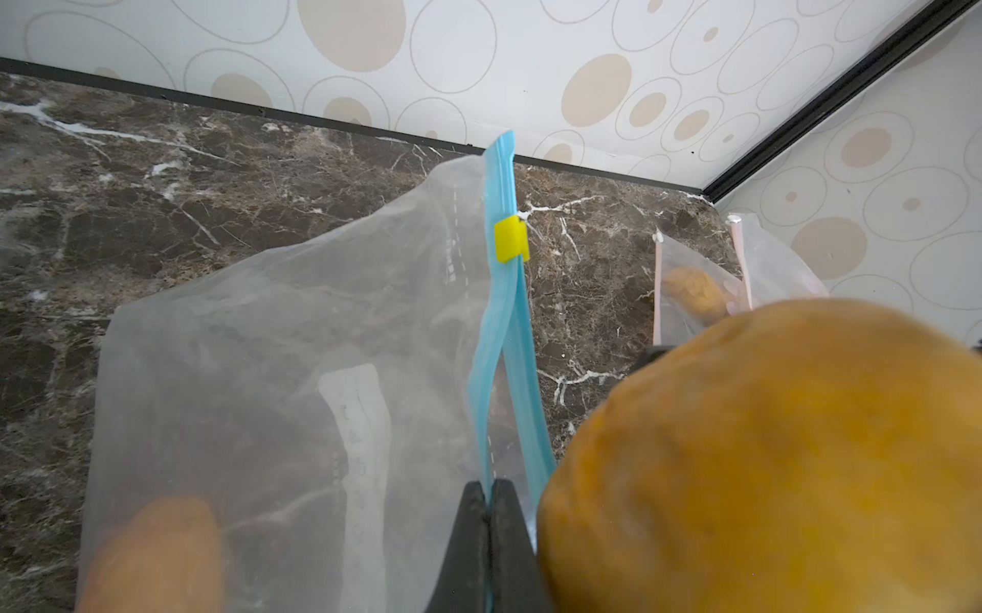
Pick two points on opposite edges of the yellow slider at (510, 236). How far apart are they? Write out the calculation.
Physical size ≈ 1.5 cm
Opposite edges: (509, 217), (513, 258)
Apparent size = √((513 - 509)² + (258 - 217)²) = 41 px
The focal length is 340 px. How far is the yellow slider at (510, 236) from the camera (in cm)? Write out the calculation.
Depth = focal length · physical size / apparent size = 340 · 1.5 / 41 = 12.4 cm
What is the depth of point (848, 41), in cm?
52.7
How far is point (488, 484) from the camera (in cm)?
10.3
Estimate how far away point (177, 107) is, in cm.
33.9
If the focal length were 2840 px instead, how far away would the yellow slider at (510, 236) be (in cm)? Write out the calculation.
Depth = focal length · physical size / apparent size = 2840 · 1.5 / 41 = 103.9 cm
